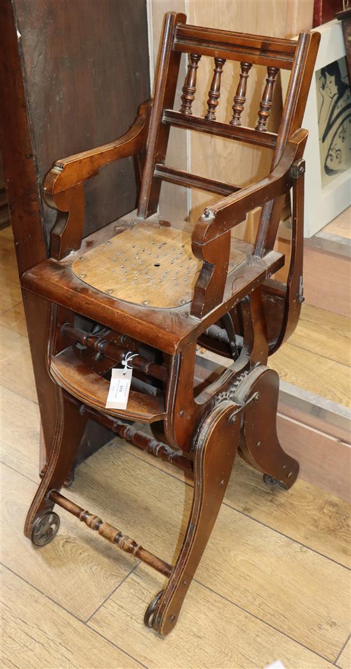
The camera is separated from the paper auction tag located at (119,389) by 1.5 m.
The longest side of the mahogany high chair located at (176,302) is approximately 0.9 m.
From the viewpoint of this photo, the mahogany high chair located at (176,302) is 1.5 m away.
The span of the mahogany high chair located at (176,302) from edge to edge is 0.4 m.
The straight-line distance between the scrolled armrest support located at (228,219) and the chair leg located at (201,511) is 0.5 m.
The span of the scrolled armrest support located at (228,219) along its longest direction is 0.3 m.
